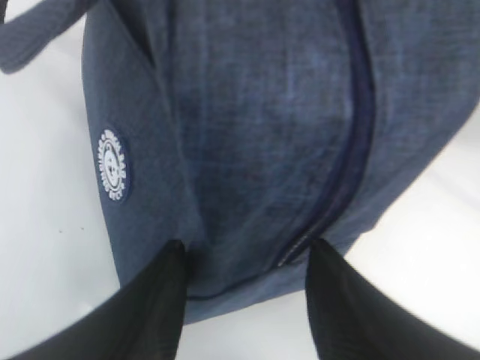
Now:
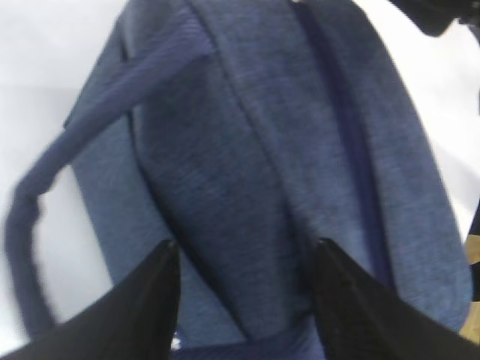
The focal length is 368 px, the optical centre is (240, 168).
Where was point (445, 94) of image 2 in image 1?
out of view
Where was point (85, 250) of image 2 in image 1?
[80, 138]
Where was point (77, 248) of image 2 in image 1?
[72, 135]
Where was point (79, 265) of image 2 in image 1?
[71, 149]
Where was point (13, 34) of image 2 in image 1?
out of view
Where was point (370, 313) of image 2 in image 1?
on the gripper
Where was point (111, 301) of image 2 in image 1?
on the gripper
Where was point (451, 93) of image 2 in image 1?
out of view
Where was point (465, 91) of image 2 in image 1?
out of view
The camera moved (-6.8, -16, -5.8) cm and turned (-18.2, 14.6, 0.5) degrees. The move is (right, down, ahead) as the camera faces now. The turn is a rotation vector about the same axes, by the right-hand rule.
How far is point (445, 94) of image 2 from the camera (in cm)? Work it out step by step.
Match in image 1: out of view, so can't triangulate
Estimated depth: about 49.8 cm
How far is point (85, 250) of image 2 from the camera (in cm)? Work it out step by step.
Match in image 1: (80, 138)
Lens distortion: small
Without the rotation = (80, 138) rotated by (18.2, -14.6, -0.5) degrees = (-73, -3)
Parallax in y = -3 - 250 = -253 px
Pixels from centre = -3 - 168 = -171 px
Depth = (focal length * move down - pixels from centre * move ahead) / parallax = (368 * (-16) - (-171) * (-5.8)) / (-253) = (-5888 - 991.8) / (-253) = -6879.8 / (-253) = 27.2 cm
